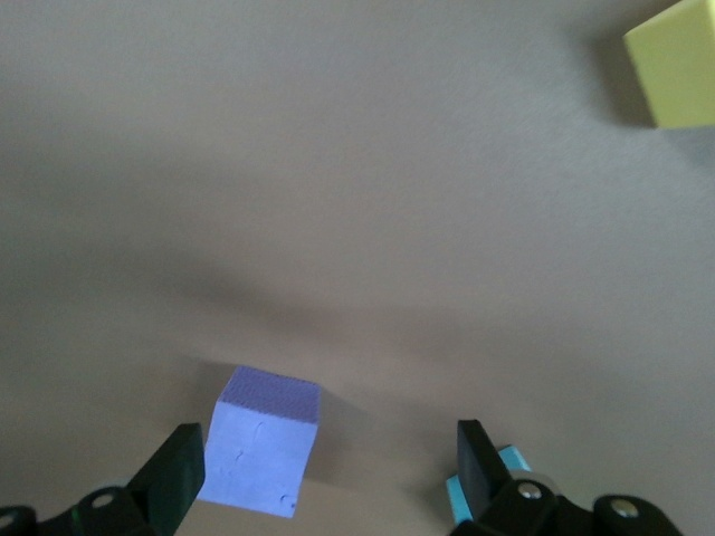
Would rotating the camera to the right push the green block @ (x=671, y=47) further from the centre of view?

no

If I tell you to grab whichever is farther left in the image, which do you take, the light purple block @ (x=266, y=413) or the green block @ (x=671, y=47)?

the light purple block

